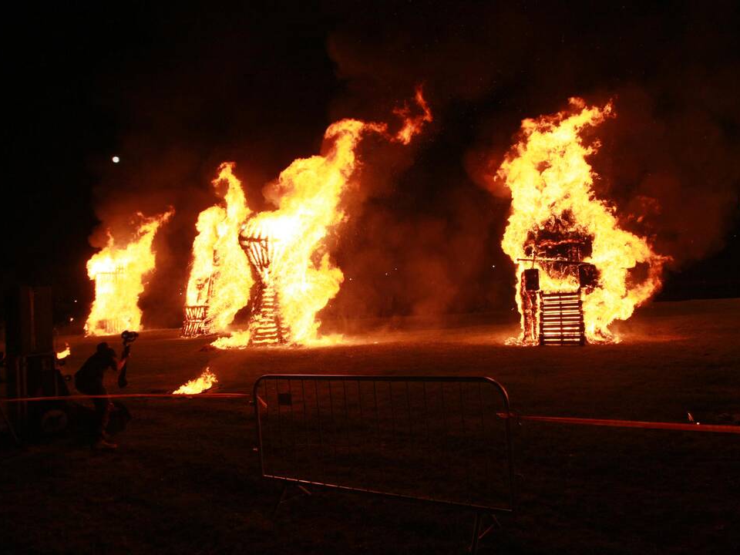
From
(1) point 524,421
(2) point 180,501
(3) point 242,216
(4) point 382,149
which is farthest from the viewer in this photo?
(3) point 242,216

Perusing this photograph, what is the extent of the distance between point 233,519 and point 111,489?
1.83 meters

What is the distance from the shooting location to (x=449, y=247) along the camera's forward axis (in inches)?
1628

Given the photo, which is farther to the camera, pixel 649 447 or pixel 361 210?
pixel 361 210

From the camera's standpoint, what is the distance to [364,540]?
14.0ft

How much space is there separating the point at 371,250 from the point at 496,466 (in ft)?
119

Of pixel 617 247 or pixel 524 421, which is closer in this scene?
pixel 524 421

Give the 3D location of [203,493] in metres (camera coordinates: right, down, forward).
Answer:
(-1.67, 2.17, 5.57)

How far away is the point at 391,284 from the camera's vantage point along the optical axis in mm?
42441

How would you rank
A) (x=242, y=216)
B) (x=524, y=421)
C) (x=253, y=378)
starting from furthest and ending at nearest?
(x=242, y=216)
(x=253, y=378)
(x=524, y=421)

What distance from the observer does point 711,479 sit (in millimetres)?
4946

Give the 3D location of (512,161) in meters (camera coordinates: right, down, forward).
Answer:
(4.73, -3.83, 18.05)

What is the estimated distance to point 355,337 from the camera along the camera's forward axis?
22.7 metres

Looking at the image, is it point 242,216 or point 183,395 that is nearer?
point 183,395

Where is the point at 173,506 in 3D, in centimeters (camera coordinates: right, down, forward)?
(-187, 218, 528)

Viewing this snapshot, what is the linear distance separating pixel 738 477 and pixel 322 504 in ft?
12.5

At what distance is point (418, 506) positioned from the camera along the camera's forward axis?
4.86 m

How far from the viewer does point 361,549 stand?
13.5 ft

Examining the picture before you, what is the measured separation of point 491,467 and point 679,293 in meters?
39.8

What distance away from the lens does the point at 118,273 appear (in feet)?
118

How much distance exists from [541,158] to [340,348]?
358 inches

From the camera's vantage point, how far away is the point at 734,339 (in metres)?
15.1

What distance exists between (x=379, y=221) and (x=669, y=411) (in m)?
33.0
